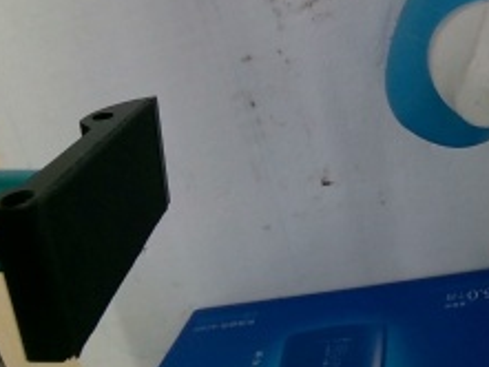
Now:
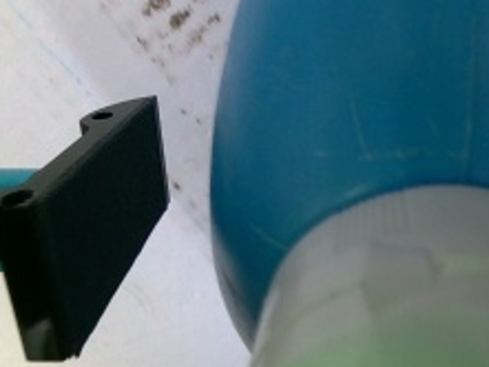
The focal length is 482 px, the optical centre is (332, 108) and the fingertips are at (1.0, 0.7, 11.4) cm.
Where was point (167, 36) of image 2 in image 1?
out of view
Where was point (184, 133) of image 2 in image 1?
[273, 68]
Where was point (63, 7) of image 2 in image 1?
out of view
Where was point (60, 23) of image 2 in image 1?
out of view
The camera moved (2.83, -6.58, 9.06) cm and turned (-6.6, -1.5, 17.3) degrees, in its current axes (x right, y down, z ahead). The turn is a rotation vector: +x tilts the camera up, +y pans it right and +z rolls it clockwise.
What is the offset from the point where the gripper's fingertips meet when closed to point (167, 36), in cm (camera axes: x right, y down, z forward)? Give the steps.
Same point in image 1: out of view, so can't triangulate
Depth ≈ 21.6 cm
Right of the camera = (x - centre x) × depth / focal length = (167 - 332) × 21.6 / 482 = -7.4 cm
Down from the camera = (y - centre y) × depth / focal length = (36 - 108) × 21.6 / 482 = -3.2 cm
Offset = (right, down, depth) - fingertips = (-7.4, -3.2, 21.6) - (1.0, 0.7, 11.4) = (-8.4, -3.9, 10.2) cm
Between the fingers? no
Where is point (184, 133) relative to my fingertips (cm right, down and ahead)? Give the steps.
Same point in image 1: (273, 68)
Lens distortion: small
Corrected for the turn = (273, 68) rotated by (6.6, 1.5, -17.3) degrees = (267, 30)
Disparity in y = 30 - 133 = -103 px
Pixels from centre = 30 - 108 = -78 px
Depth = (focal length × move down - pixels from centre × move ahead) / disparity = (482 × (-6.58) - (-78) × 9.06) / (-103) = (-3171.56 - (-706.68)) / (-103) = -2464.88 / (-103) = 23.9 cm
Right of the camera = (x - centre x) × depth / focal length = (184 - 332) × 23.9 / 482 = -7.3 cm
Down from the camera = (y - centre y) × depth / focal length = (133 - 108) × 23.9 / 482 = 1.2 cm
Offset = (right, down, depth) - fingertips = (-7.3, 1.2, 23.9) - (1.0, 0.7, 11.4) = (-8.3, 0.5, 12.5) cm
Between the fingers? no
